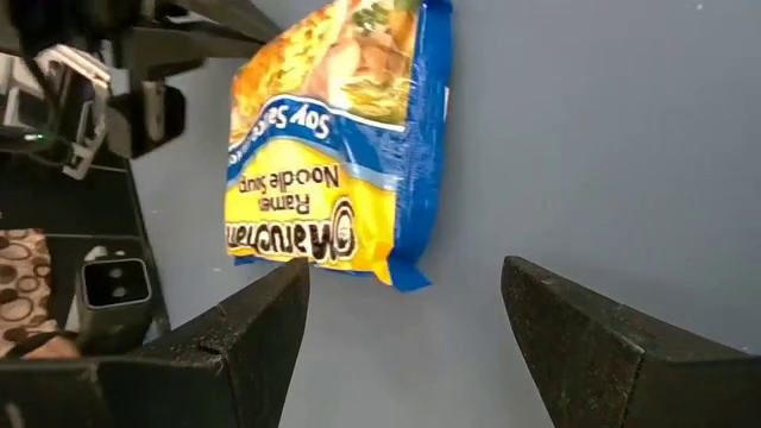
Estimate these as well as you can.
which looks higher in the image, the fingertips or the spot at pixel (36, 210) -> the spot at pixel (36, 210)
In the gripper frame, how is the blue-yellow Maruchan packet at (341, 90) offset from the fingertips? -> left 0.025 meters, up 0.047 meters, forward 0.053 meters
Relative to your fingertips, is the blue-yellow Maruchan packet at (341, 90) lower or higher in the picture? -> higher
